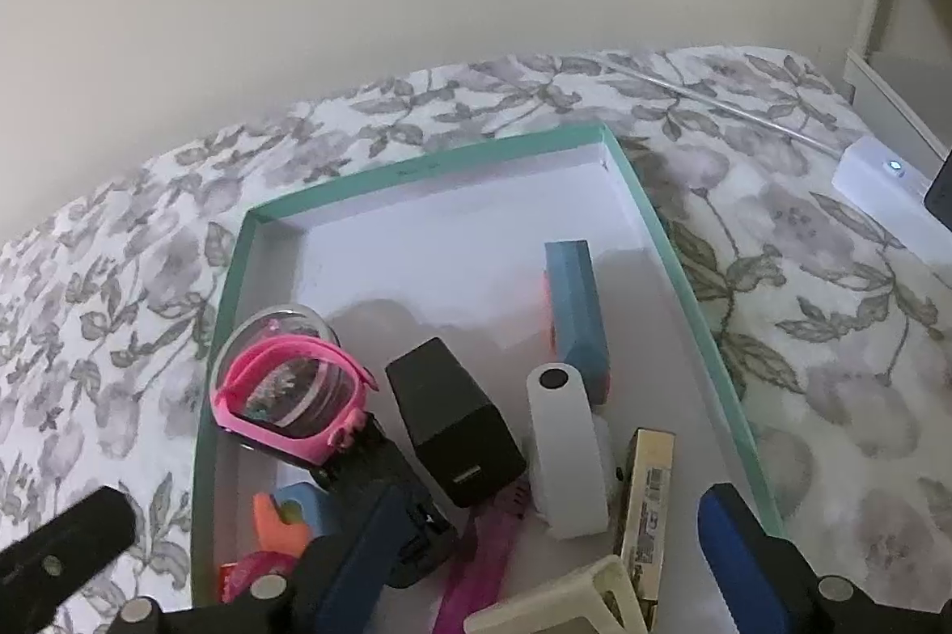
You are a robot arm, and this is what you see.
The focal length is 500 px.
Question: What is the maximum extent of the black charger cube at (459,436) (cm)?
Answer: 6.2 cm

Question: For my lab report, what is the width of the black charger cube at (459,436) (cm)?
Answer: 2.9 cm

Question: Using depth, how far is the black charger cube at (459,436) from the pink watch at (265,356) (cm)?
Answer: 9.0 cm

